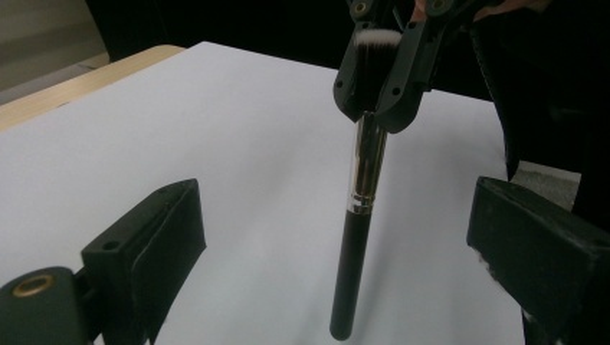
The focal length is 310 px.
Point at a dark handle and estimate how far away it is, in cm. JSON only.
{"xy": [357, 220], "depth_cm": 13.6}
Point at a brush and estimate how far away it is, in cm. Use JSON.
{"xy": [376, 40], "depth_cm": 12.3}
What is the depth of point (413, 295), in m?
0.211
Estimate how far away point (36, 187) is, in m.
0.267
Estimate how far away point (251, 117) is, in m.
0.375
